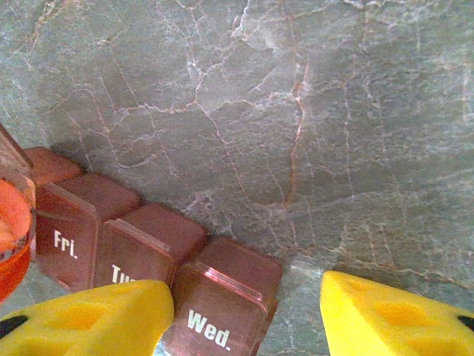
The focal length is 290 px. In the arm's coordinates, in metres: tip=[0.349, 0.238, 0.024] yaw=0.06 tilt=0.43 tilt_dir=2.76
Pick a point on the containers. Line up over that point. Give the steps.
Containers: at (147, 245)
Going straight down, the gripper lands at: (241, 284)
Error right in the picture ≈ -0.024 m
Error up in the picture ≈ 0.016 m
Picture right, in the arm's axes = (cos(yaw), sin(yaw)) = (cos(0.06), sin(0.06)) = (0.998, 0.060)
Picture up, in the arm's axes = (-sin(yaw), cos(yaw)) = (-0.060, 0.998)
Move = error right * picture right + error up * picture up = -0.024 * (0.998, 0.060) + 0.016 * (-0.060, 0.998) = (-0.025, 0.015) m
Goal = tip + move = (0.349, 0.238) + (-0.025, 0.015) = (0.324, 0.253) m
Distance to move = sqrt((-0.025)^2 + 0.015^2) = 0.029 m
Lined up before moving (within 0.02 m)? 0.029 >= 0.02, so no
